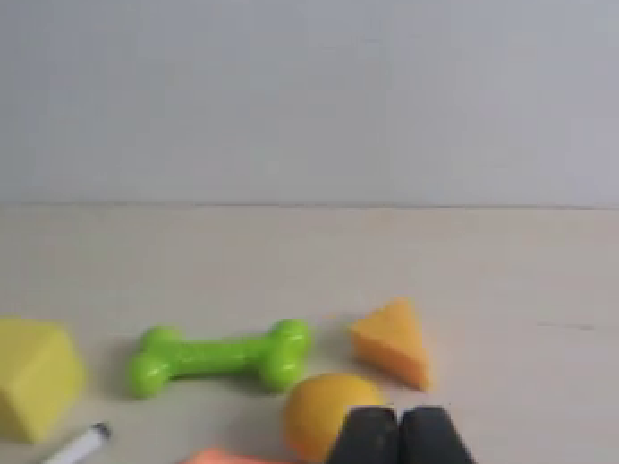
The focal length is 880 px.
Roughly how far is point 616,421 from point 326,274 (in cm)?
26.9

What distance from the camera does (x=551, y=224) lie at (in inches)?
28.67

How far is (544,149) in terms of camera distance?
2.314 ft

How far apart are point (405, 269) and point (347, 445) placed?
626 millimetres

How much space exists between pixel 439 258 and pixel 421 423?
2.048 feet

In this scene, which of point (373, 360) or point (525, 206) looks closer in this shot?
point (373, 360)

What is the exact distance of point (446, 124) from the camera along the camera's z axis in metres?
0.715

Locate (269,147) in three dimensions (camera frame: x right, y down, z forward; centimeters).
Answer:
(-3.5, -7.4, 78.3)

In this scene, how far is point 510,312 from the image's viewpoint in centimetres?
66.0

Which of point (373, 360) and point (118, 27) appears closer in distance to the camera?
point (373, 360)

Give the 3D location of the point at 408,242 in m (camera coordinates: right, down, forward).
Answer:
(0.085, 0.009, 0.749)

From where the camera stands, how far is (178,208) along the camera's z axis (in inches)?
33.83

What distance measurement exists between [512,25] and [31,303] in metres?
0.467

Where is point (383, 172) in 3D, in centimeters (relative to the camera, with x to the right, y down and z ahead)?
(6.5, -5.2, 76.9)

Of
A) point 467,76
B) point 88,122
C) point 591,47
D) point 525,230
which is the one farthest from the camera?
point 88,122

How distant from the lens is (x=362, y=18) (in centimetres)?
67.1

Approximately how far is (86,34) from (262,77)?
15.0 cm

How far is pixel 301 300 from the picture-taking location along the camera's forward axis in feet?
2.365

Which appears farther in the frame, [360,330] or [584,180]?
[584,180]

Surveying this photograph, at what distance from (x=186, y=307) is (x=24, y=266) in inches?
7.35

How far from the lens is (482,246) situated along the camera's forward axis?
0.725 meters

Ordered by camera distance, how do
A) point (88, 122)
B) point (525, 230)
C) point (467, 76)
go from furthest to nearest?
point (88, 122) > point (525, 230) > point (467, 76)

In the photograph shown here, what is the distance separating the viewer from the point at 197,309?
29.05 inches
